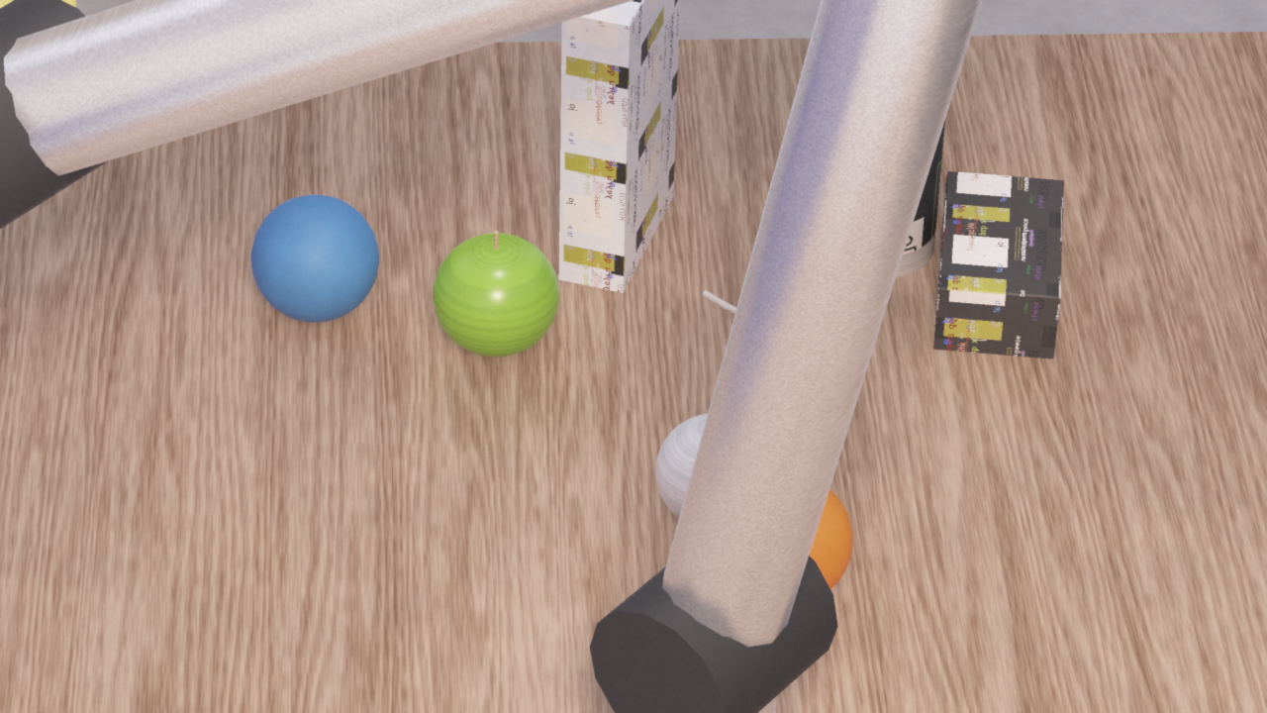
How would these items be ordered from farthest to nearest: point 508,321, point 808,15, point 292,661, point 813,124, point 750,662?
1. point 808,15
2. point 508,321
3. point 292,661
4. point 750,662
5. point 813,124

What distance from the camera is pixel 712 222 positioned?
6.930ft

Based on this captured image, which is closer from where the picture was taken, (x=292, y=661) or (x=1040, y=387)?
(x=292, y=661)

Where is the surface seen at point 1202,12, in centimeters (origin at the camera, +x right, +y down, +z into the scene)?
(52.2, -31.6, 356.3)

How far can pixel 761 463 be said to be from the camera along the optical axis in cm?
156.3

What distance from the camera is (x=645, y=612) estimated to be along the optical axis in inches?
64.46

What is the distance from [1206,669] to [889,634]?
0.494ft

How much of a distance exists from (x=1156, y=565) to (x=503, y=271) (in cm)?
36.3

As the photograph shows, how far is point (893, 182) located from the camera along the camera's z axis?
1455 mm

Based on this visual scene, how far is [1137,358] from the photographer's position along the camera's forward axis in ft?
6.644

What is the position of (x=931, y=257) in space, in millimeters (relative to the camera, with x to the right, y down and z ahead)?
(161, -53, 2091)

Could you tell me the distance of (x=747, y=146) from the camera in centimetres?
217.0

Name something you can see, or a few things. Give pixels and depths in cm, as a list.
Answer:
- box [616, 138]: 199.9 cm

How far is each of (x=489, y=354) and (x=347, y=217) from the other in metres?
0.102

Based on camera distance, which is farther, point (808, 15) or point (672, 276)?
point (808, 15)

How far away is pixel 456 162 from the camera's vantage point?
2.151 meters

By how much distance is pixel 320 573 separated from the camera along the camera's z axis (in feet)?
6.164

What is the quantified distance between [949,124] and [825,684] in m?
0.473
